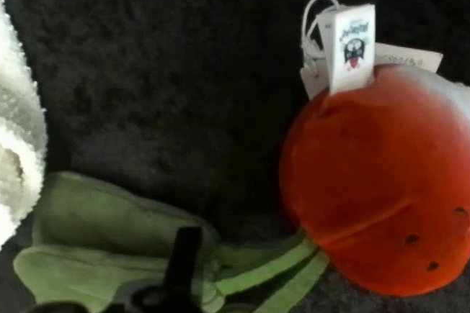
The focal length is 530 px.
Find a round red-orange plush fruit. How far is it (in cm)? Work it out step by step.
Position in the image: (386, 170)
Opposite edges: (387, 65), (387, 293)
Size in the image = 293 - 65 = 228 px
Actual size ≈ 7.8 cm
Distance from the camera = focal length * actual size / size in the image = 530 * 7.8 / 228 = 18.1 cm
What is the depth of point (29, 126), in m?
0.20
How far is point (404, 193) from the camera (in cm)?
16.4
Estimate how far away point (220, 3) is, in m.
0.21
